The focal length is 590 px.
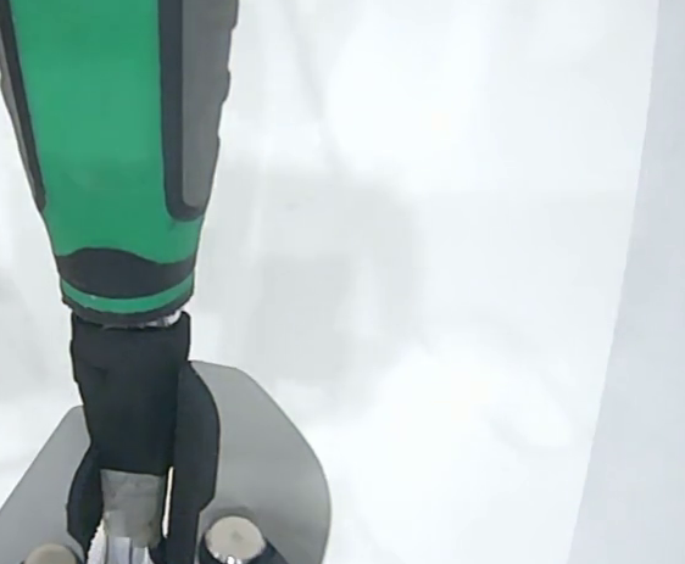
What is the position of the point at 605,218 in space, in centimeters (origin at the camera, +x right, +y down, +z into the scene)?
(6.1, -1.3, 16.5)

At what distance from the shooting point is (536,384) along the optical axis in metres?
0.18

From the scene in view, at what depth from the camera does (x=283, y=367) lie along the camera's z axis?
0.17 metres

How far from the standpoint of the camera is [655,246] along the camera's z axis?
82.7cm

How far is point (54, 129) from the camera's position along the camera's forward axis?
0.213ft

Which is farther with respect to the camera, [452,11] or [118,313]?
[452,11]

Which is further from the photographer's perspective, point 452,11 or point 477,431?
point 477,431

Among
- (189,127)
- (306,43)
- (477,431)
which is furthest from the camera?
(477,431)

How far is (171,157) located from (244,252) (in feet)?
0.30

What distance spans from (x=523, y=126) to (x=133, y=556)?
0.417 feet

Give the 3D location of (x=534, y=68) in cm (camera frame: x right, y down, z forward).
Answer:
(4.0, -4.5, 14.8)

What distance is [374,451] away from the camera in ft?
0.62

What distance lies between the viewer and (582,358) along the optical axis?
0.18 meters

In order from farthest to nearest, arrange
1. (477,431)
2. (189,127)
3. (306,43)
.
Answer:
(477,431) → (306,43) → (189,127)

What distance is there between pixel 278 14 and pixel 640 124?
0.08 metres

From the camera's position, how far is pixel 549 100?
15.1 centimetres

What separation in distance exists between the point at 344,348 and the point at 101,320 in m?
0.10

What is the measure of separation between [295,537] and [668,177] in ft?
2.67

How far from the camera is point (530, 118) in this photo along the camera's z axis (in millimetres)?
153

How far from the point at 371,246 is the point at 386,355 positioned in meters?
0.03

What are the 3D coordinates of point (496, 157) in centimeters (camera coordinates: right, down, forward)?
(3.4, -2.7, 15.6)

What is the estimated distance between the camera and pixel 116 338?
7.9cm

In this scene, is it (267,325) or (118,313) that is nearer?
(118,313)
